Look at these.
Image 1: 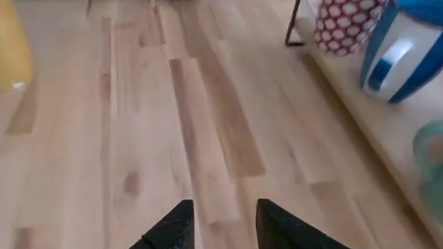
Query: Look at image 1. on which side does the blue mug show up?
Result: right
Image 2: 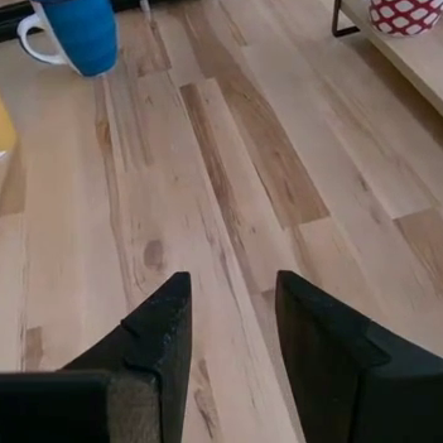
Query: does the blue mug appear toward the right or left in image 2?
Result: left
